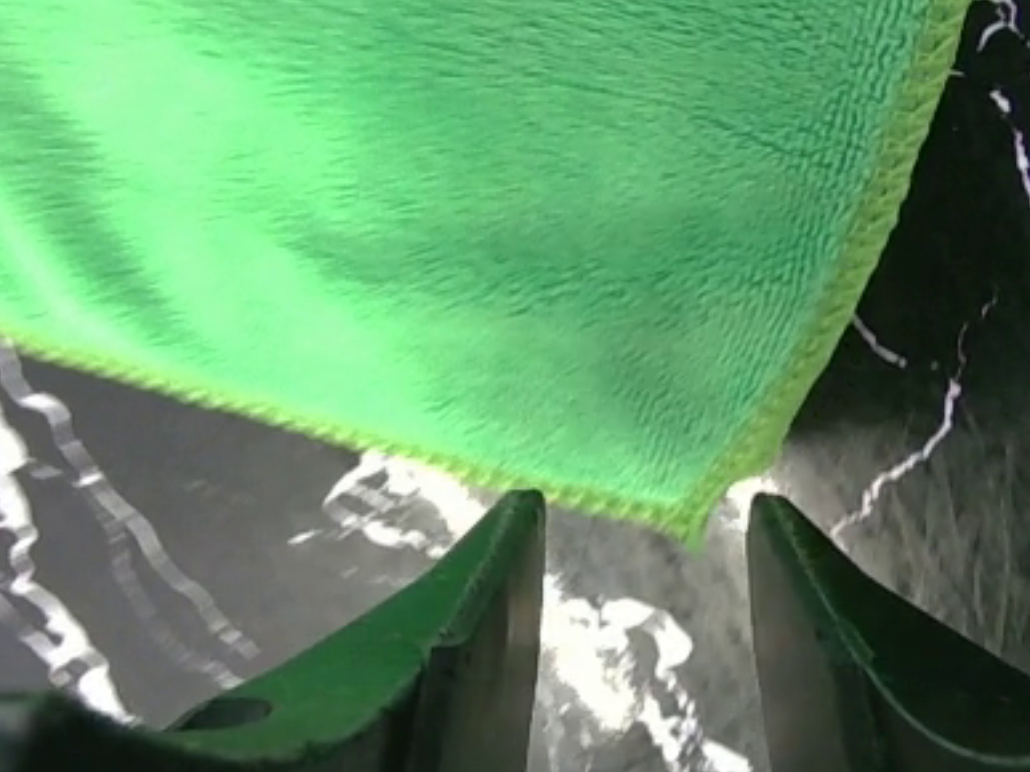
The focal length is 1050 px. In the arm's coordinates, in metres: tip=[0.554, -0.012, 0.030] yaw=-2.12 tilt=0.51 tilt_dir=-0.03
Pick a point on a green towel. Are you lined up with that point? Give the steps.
Green towel: pixel (440, 97)
Where the gripper would land: (653, 497)
Error right in the picture ≈ -0.028 m
Error up in the picture ≈ 0.057 m
Picture right, in the arm's axes = (cos(yaw), sin(yaw)) = (cos(-2.12), sin(-2.12)) = (-0.522, -0.853)
Picture up, in the arm's axes = (-sin(yaw), cos(yaw)) = (0.853, -0.522)
Move = error right × picture right + error up × picture up = -0.028 × (-0.522, -0.853) + 0.057 × (0.853, -0.522) = (0.063, -0.006) m
New position = tip + move = (0.554, -0.012) + (0.063, -0.006) = (0.617, -0.018) m
Distance to move = √(0.063² + (-0.006)²) = 0.063 m
Lined up (within 0.02 m)? 0.063 ≥ 0.02, so no
